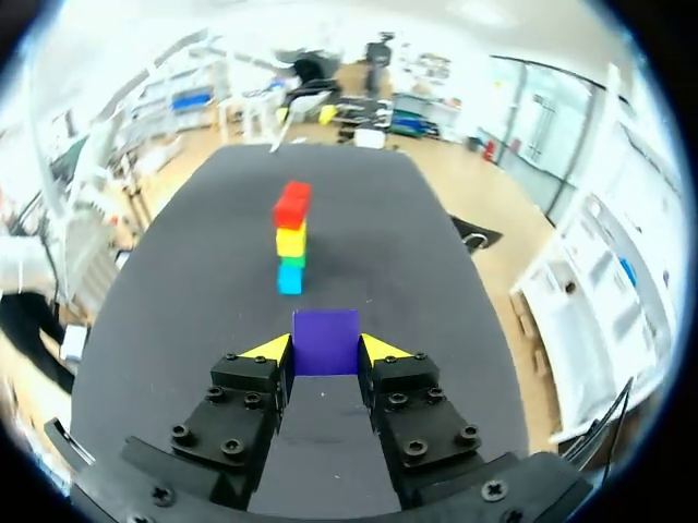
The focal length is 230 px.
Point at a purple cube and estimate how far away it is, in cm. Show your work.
Position in the image: (325, 341)
Edges: (292, 342), (357, 342)
Apparent span = 357 - 292 = 65 px
True span ≈ 3.3 cm
Depth = focal length × true span / apparent span = 230 × 3.3 / 65 = 11.7 cm
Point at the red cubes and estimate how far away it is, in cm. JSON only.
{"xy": [291, 206], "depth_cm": 26.1}
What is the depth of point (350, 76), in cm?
294.2
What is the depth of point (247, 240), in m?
0.382
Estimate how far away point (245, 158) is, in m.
0.639
